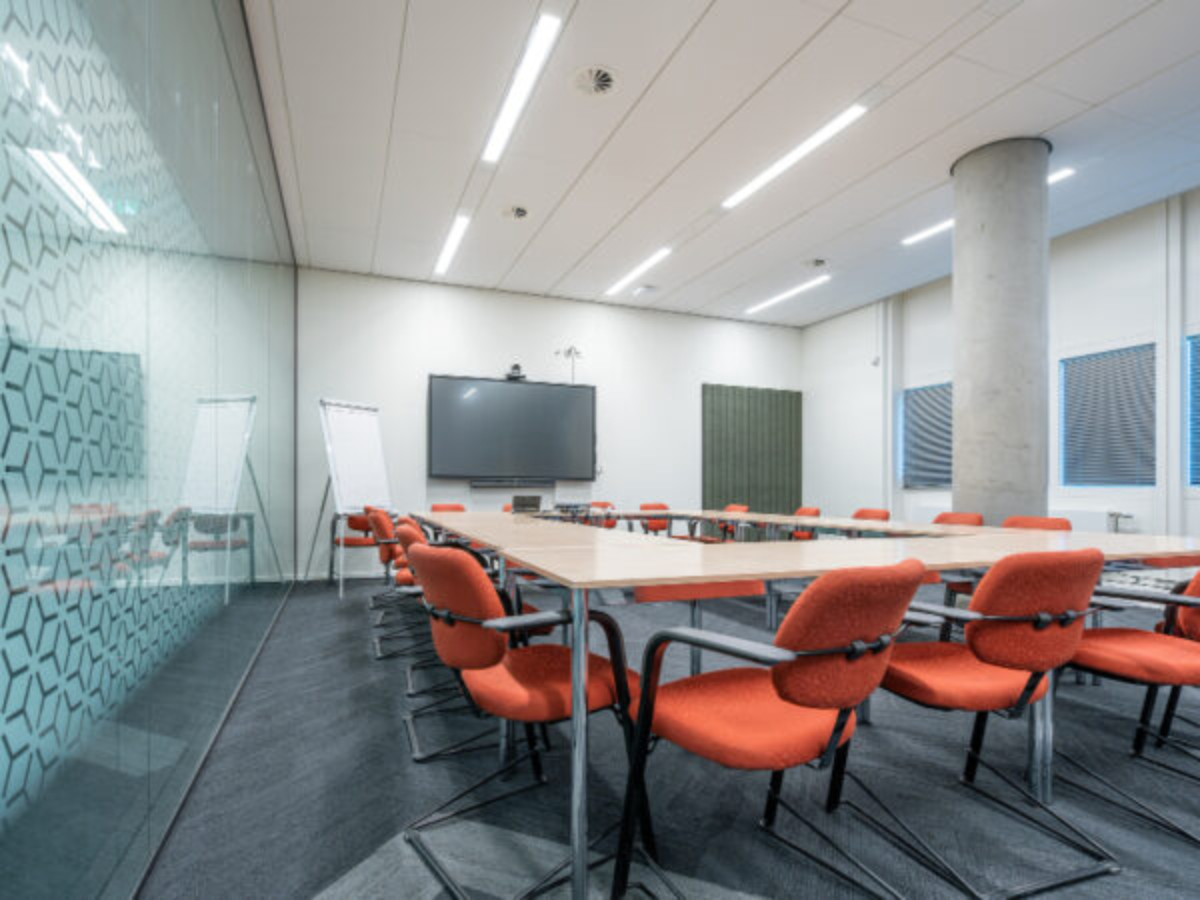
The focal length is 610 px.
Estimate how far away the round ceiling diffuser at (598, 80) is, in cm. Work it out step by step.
Edges: (578, 80), (615, 80)
Physical size ≈ 21.9 cm
Size in the image = 615 − 578 = 37 px
Depth = focal length × physical size ÷ size in the image = 610 × 21.9 ÷ 37 = 361.1 cm
